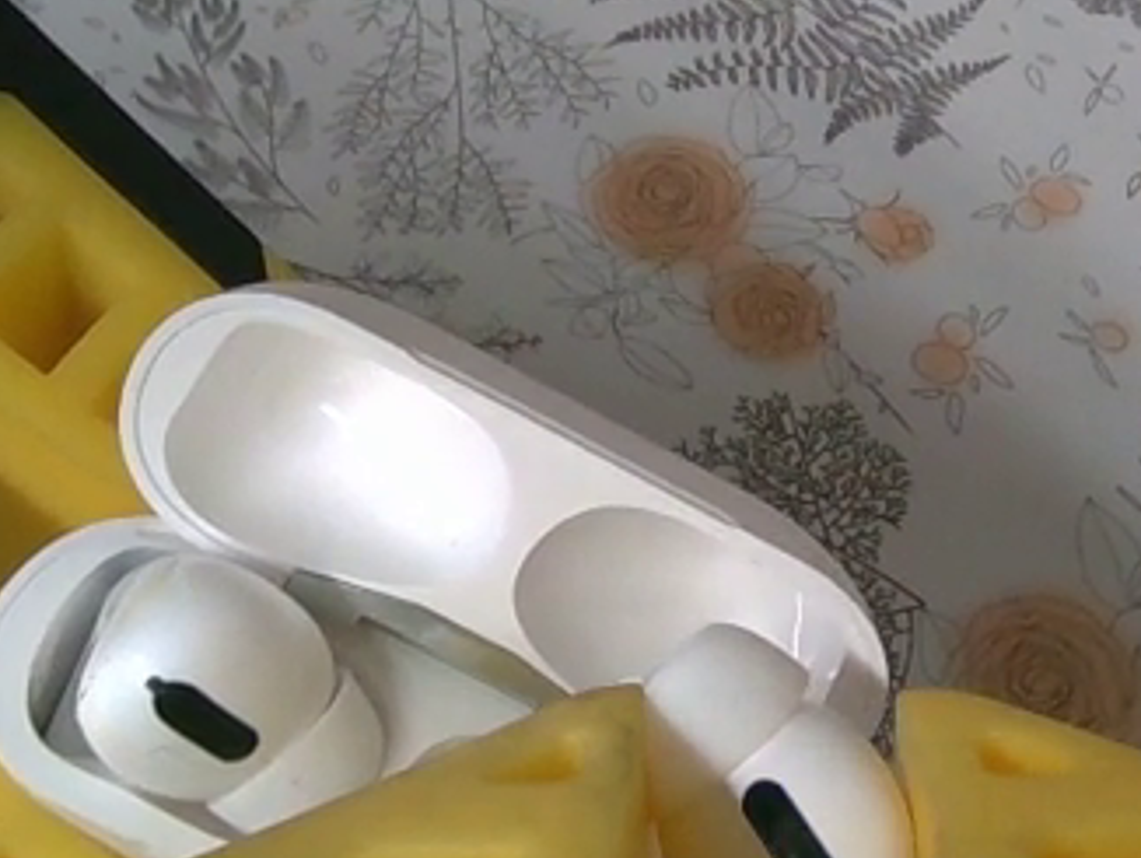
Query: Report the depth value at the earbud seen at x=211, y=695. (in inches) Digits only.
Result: 3
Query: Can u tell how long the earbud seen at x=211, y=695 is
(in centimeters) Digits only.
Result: 2
